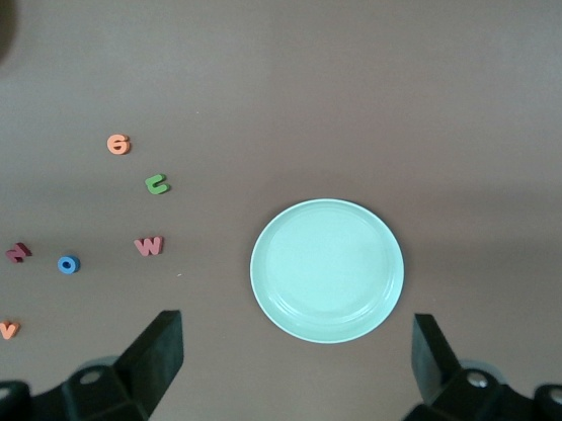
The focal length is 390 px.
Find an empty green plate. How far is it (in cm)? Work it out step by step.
Location: (326, 271)
Opposite edges: (250, 271), (403, 271)
Apparent size = 403 - 250 = 153 px
True size ~ 19.8 cm
Depth = focal length * true size / apparent size = 390 * 19.8 / 153 = 50.5 cm
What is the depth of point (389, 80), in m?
0.48
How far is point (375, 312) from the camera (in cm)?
52.1
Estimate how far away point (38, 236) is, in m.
0.53
